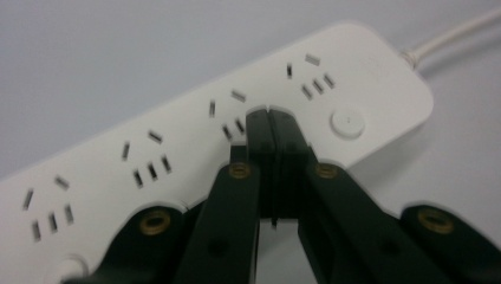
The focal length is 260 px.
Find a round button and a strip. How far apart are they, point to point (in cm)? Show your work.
Round button: at (346, 123), depth ≈ 11.5 cm
Strip: at (177, 136), depth ≈ 11.5 cm
Offset in the image plane ≈ 7.6 cm
Depth offset = 11.5 − 11.5 = 0.0 cm
Straight-line distance = √(offset in the image plane² + depth offset²) = √(7.6² + 0.0²) = 7.6 cm
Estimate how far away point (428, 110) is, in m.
0.12
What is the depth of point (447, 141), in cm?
14.3
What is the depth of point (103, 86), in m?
0.17
